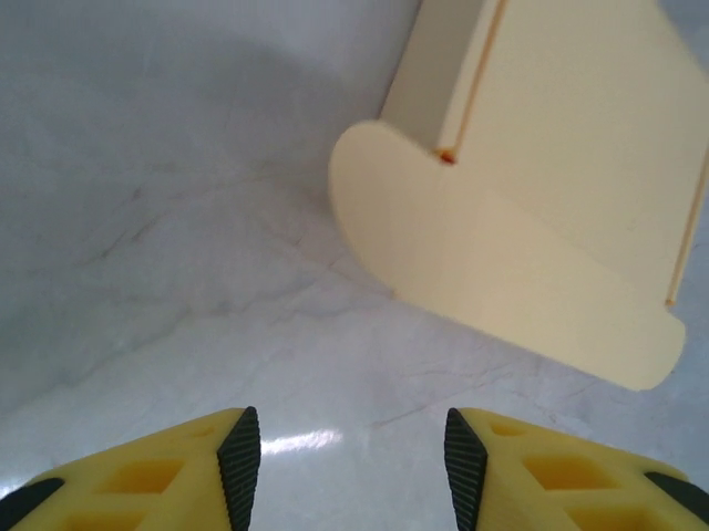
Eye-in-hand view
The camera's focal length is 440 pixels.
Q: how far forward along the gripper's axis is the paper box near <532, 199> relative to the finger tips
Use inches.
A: 2.6
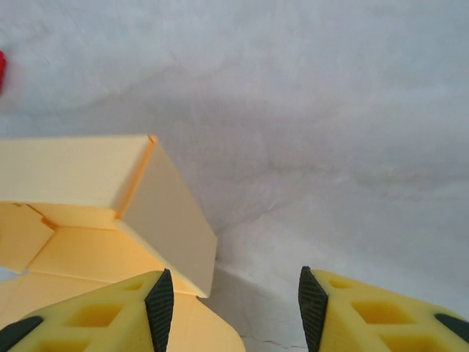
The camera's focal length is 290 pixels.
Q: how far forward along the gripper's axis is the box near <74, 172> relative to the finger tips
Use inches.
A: 1.5
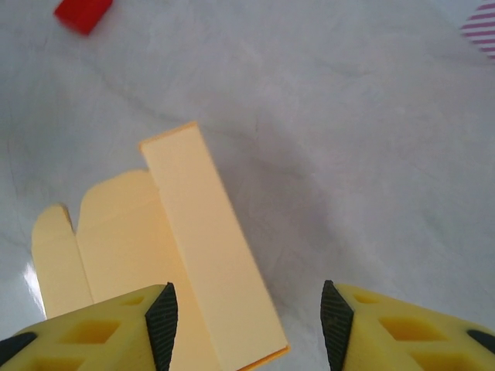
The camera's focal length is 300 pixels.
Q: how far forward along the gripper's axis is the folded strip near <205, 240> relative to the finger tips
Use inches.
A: 3.1
